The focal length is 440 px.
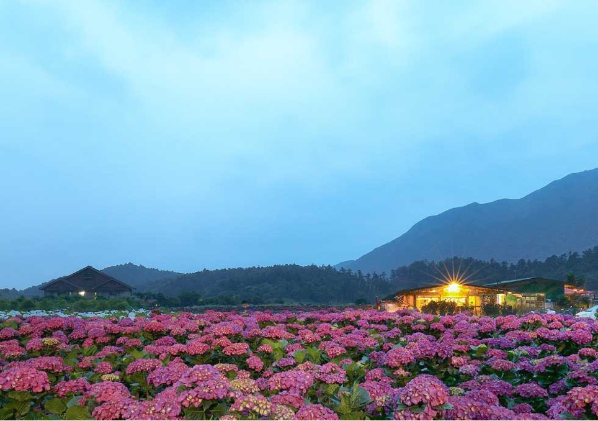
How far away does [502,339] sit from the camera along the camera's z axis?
706cm

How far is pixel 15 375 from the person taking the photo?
4.26 m

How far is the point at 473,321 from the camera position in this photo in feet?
30.8

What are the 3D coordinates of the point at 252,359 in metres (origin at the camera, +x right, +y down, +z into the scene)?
(-0.59, 1.90, 5.58)

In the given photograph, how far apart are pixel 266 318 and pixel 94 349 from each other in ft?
10.8

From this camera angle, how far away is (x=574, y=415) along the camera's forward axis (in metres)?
3.61

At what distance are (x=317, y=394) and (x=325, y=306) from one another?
31.9 meters

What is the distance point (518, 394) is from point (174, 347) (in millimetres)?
4243

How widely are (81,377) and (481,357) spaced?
5.32m

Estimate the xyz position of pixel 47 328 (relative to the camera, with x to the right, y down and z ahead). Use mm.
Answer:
(-4667, 2193, 8109)

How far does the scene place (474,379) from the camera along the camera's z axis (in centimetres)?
496

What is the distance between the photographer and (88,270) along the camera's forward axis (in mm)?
50156

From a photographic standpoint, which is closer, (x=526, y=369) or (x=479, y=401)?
(x=479, y=401)

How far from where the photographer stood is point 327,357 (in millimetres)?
6152

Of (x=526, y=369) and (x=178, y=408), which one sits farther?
(x=526, y=369)

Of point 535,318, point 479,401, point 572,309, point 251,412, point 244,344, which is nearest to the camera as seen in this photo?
point 251,412

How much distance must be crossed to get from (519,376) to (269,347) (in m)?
3.29

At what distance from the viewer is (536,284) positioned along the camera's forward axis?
42500 millimetres

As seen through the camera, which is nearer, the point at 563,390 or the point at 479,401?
the point at 479,401

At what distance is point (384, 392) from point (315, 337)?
9.72ft

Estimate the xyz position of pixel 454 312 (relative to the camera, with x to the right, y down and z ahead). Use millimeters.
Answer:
(9655, 6340, 27156)

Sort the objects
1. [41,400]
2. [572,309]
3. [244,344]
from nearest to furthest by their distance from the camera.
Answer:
1. [41,400]
2. [244,344]
3. [572,309]

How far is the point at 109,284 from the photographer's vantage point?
1984 inches
